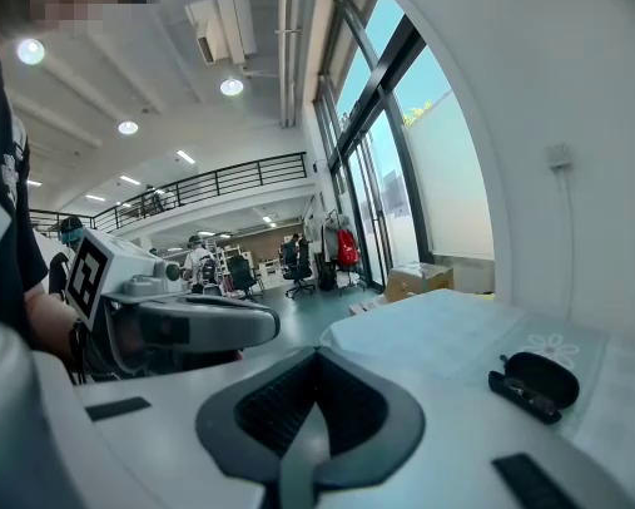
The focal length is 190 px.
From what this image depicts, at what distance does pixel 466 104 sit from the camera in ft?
2.082

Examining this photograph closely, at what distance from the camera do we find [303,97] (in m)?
3.832

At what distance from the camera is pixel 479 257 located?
118.6 cm

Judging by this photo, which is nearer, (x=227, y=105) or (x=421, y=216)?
(x=421, y=216)

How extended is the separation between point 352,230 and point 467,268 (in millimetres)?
2235

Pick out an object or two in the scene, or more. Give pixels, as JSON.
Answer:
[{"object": "case", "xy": [542, 380]}]

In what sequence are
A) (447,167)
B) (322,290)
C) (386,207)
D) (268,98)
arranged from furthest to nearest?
1. (268,98)
2. (322,290)
3. (386,207)
4. (447,167)

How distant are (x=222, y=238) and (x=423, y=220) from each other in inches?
213.65

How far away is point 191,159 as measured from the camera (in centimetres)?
455.2

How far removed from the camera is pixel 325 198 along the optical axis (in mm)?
4342

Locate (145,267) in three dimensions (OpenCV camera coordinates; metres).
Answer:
(-0.167, 0.013, 0.147)

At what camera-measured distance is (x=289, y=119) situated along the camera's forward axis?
472.2 centimetres

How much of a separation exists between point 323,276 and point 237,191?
331.9 cm

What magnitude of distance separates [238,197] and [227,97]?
3.064 meters

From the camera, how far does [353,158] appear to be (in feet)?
9.725

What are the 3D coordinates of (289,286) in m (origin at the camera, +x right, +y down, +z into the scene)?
(-0.756, 0.875, 5.083)

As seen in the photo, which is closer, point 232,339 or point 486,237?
point 232,339

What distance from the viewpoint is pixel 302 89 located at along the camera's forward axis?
3594 mm
